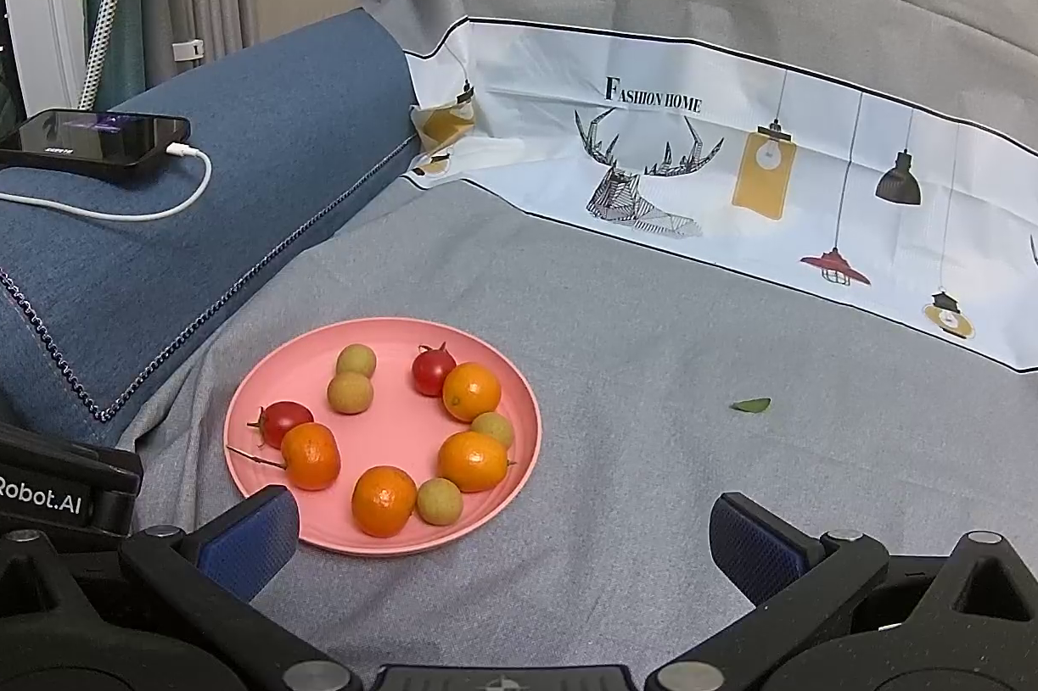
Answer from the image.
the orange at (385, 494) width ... 1.3 in.
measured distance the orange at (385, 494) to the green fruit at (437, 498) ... 1.2 in.
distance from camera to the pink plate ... 16.1 in.
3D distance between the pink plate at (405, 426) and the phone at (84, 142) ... 12.0 in.
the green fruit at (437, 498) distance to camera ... 13.6 in.
